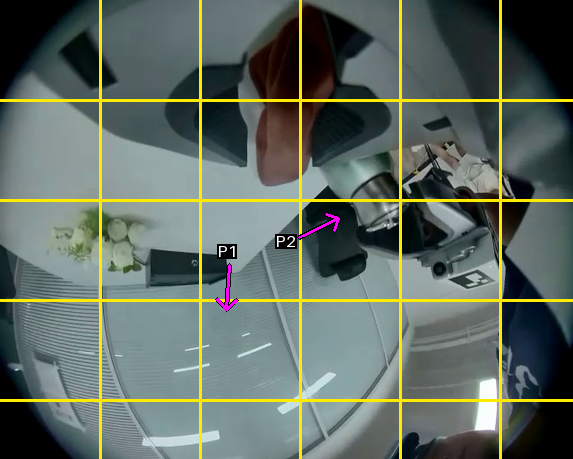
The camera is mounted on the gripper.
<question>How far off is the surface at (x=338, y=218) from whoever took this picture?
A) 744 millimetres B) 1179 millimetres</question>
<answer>B)</answer>
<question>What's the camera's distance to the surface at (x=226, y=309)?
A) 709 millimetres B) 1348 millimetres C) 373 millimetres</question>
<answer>A)</answer>
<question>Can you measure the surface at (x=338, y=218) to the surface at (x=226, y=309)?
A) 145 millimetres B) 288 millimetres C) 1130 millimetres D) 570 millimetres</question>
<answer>C)</answer>
